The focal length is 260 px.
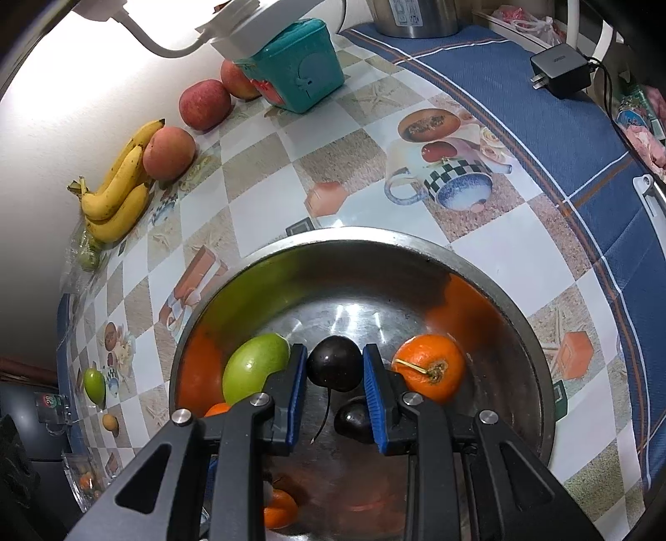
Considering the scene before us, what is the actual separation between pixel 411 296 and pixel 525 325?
64 mm

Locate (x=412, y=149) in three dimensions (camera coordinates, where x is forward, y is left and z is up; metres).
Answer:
(0.163, -0.059, 0.101)

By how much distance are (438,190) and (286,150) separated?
0.138 meters

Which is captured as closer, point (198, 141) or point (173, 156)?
point (173, 156)

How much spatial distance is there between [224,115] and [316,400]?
35.4 centimetres

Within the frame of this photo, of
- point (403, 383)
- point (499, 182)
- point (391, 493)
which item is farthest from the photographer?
point (499, 182)

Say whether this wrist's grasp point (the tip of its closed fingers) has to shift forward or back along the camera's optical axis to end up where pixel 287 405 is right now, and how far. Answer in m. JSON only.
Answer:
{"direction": "back", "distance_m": 0.052}

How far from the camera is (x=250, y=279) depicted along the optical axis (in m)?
0.151

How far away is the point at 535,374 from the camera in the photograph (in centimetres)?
8.2

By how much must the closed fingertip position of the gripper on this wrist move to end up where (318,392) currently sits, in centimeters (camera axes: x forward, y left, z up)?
(1.9, 1.0, -2.9)

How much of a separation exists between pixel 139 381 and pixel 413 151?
0.350 meters

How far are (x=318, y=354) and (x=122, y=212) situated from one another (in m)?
0.353

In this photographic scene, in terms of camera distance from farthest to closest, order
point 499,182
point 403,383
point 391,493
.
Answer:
point 499,182 > point 391,493 > point 403,383

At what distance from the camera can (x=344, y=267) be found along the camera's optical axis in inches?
5.57

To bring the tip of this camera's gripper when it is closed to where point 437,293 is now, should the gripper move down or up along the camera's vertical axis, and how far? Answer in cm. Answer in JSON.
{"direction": "up", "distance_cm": 3.3}

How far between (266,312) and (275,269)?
0.033m

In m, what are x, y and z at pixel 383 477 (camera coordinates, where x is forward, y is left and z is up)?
(0.121, -0.032, -0.116)

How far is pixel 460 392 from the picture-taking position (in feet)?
0.392

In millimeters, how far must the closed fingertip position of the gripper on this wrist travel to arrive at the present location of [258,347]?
43

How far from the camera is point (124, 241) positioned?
288 millimetres

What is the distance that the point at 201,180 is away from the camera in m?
0.241

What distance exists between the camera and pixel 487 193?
0.455 feet

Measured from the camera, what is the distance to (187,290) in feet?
0.680

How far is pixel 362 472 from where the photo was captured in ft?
0.413

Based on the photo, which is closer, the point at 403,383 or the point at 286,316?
the point at 403,383

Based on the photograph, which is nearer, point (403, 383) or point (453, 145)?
point (403, 383)

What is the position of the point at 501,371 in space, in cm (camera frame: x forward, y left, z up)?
(10.3, -8.6, -4.3)
